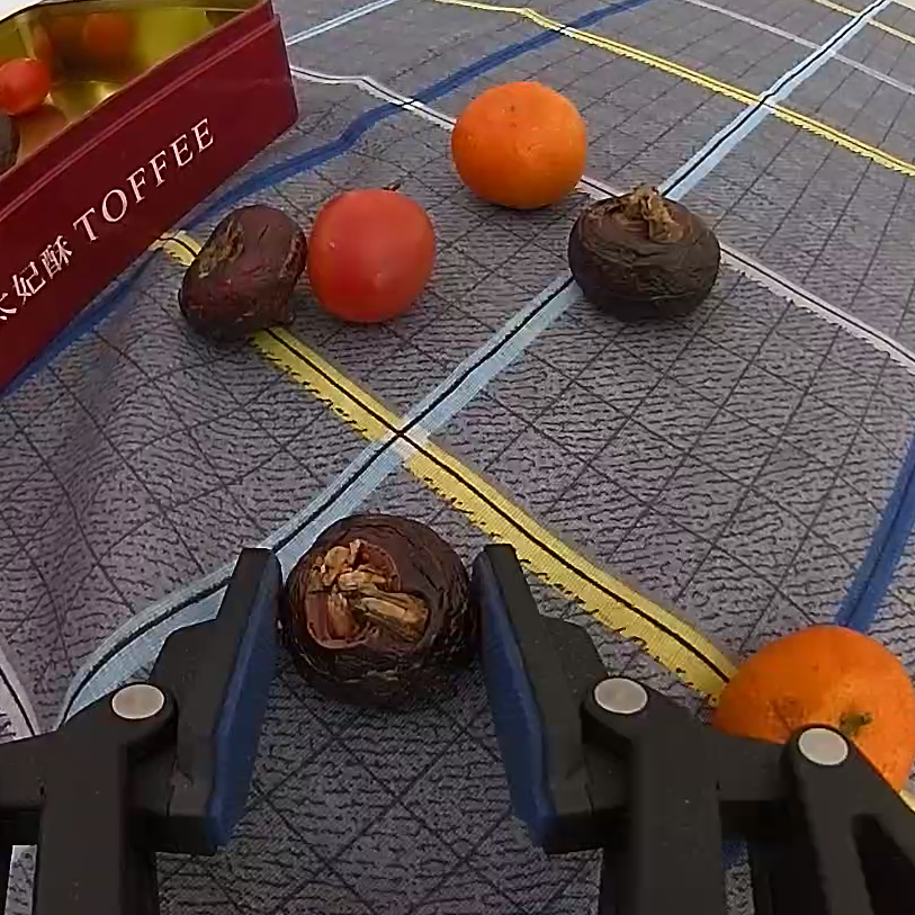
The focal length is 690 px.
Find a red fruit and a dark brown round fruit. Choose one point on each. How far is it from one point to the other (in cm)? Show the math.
Red fruit: pixel (369, 259), depth ~ 15.9 cm
Dark brown round fruit: pixel (376, 615), depth ~ 10.5 cm
Offset in the image plane ~ 6.6 cm
Depth offset = 15.9 - 10.5 = 5.4 cm
Distance = sqrt(offset in the image plane**2 + depth offset**2) = sqrt(6.6**2 + 5.4**2) = 8.5 cm
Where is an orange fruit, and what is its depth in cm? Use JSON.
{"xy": [520, 137], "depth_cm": 18.0}
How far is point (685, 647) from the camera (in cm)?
11.3
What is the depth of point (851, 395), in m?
0.14
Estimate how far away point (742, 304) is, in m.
0.17
